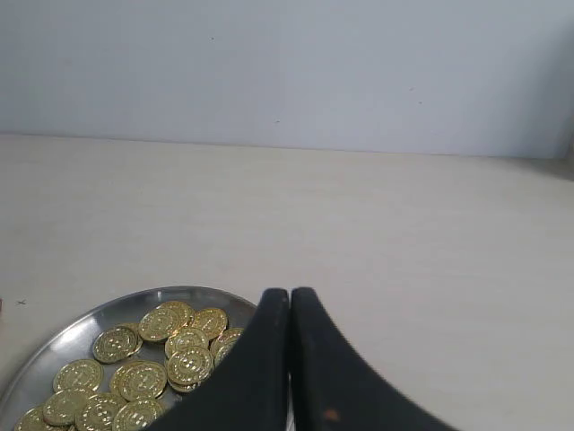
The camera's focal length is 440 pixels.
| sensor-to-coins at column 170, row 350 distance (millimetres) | 352 |
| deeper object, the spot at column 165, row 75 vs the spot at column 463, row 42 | spot at column 165, row 75 |
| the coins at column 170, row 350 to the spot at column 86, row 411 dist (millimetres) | 70 |
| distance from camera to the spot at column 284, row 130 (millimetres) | 680 |
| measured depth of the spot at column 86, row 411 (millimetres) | 307 |
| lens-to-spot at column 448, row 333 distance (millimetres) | 376 |
